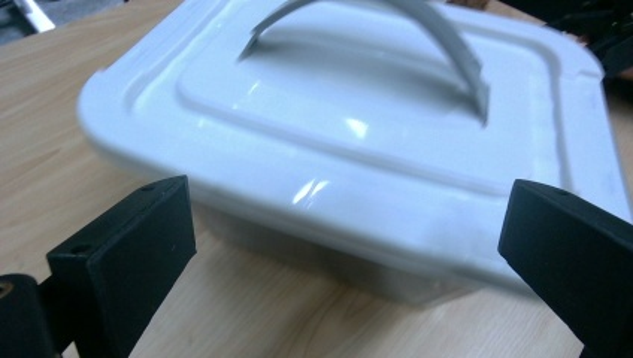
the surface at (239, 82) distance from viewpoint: 0.181m
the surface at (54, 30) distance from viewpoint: 0.394m
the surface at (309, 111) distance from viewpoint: 0.171m
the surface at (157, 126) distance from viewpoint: 0.159m
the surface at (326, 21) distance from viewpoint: 0.217m
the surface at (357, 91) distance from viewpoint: 0.182m
